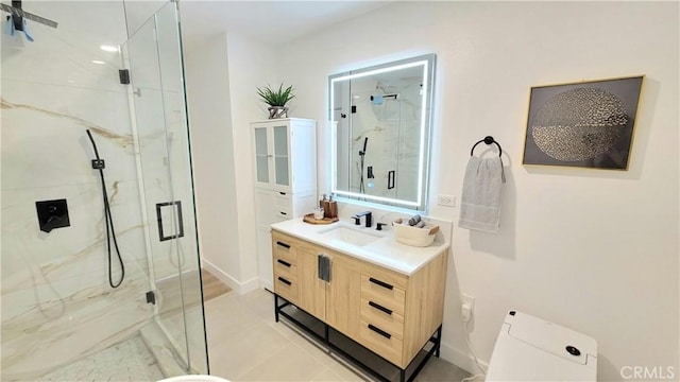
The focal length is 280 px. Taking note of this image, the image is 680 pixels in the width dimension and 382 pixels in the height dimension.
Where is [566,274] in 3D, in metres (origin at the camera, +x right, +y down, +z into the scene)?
(1.22, 0.45, 1.49)

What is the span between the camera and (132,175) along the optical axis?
2.05m

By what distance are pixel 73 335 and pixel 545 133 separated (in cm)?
318

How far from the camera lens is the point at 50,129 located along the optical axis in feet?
5.53

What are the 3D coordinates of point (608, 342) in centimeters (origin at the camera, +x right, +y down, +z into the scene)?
(137, 78, 141)

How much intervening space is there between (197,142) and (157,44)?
1721 mm

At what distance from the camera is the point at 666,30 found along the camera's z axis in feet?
3.80

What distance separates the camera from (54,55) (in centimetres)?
165

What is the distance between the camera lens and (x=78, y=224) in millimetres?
1821

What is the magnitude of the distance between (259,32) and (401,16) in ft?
4.21

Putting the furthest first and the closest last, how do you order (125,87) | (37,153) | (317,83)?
(317,83) → (125,87) → (37,153)

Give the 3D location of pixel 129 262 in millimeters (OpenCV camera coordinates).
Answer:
(-1586, 539, 2074)

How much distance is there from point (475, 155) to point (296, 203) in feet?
4.99

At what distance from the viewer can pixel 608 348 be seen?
4.65 ft

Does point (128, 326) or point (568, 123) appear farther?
point (128, 326)

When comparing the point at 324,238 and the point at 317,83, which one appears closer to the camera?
the point at 324,238

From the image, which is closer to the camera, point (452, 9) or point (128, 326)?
point (452, 9)

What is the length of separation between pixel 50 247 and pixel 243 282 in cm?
150

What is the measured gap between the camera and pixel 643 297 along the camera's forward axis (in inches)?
51.6

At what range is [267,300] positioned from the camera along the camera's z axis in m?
2.71

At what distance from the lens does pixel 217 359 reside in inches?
78.2

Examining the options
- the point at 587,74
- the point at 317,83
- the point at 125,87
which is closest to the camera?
the point at 587,74

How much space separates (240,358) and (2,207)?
169 centimetres
